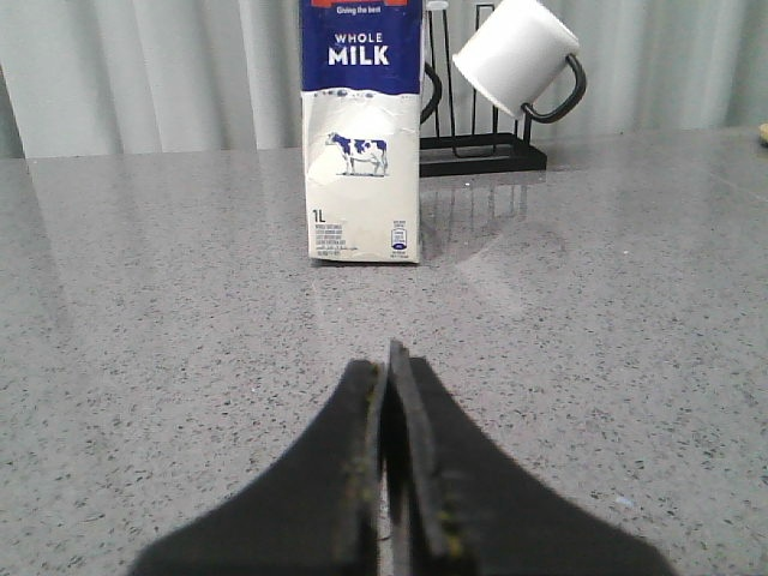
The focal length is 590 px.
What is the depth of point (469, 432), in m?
0.09
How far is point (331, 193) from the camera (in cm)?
37.3
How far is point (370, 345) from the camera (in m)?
0.30
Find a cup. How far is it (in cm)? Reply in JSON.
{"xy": [521, 47], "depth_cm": 53.1}
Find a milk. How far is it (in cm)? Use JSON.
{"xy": [361, 47], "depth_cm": 34.1}
